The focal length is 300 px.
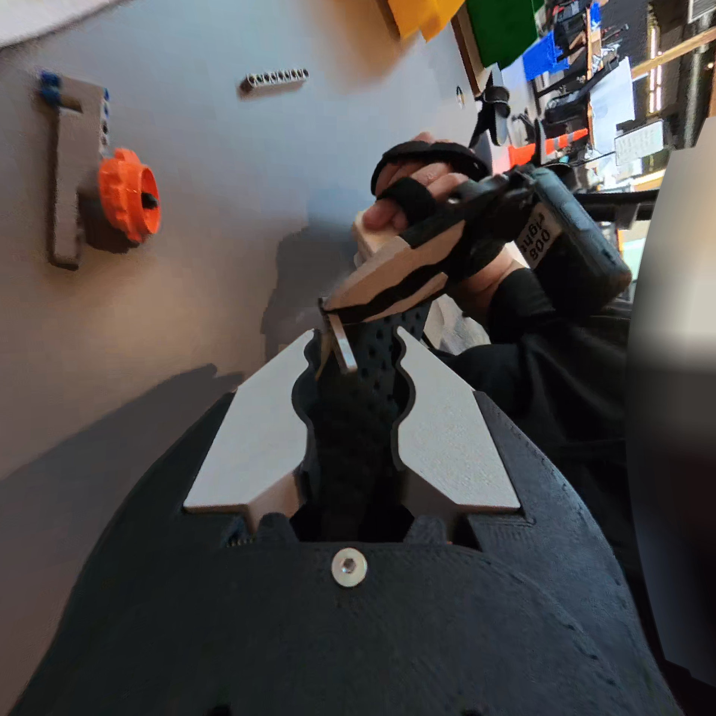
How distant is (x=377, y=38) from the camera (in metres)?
0.344

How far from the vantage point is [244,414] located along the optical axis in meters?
0.086

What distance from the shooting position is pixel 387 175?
23.1 cm

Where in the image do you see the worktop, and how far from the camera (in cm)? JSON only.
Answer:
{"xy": [194, 174], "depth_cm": 18.6}

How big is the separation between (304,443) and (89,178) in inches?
6.54

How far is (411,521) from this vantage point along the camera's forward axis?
266mm

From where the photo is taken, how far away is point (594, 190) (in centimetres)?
357.3

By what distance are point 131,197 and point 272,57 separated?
193 mm

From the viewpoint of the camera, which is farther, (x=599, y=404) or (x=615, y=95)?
(x=615, y=95)

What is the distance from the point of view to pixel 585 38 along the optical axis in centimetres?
418.0

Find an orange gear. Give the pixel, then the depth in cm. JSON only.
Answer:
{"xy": [128, 194], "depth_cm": 13.4}

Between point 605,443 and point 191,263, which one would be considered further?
point 605,443

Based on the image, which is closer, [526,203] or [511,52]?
[526,203]

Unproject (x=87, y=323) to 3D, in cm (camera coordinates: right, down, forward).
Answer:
(-13.2, -1.7, 14.7)

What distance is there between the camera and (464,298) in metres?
0.457

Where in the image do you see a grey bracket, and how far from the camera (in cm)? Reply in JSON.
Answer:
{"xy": [66, 174], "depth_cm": 13.6}

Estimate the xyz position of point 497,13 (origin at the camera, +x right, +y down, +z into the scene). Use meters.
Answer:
(0.269, -0.665, 0.579)

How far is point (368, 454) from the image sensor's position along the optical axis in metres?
0.268

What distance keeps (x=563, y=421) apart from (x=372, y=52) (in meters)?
0.439

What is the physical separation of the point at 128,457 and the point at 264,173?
8.16 inches
